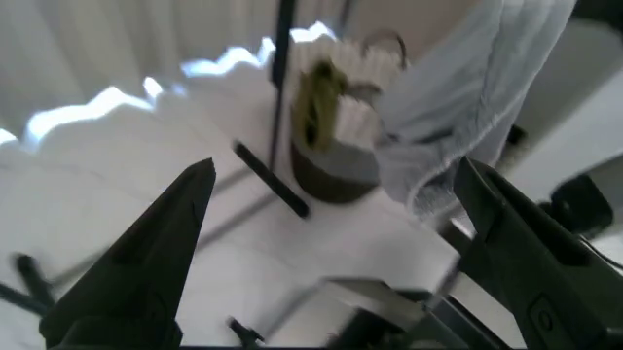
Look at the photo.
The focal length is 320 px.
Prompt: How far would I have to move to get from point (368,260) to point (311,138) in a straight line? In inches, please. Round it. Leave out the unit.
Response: 19

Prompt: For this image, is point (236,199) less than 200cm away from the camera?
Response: yes

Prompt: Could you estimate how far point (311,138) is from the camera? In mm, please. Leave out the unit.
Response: 854

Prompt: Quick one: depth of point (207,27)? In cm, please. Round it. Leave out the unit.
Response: 139

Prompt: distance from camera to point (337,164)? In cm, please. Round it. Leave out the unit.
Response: 100

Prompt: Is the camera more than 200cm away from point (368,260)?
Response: no

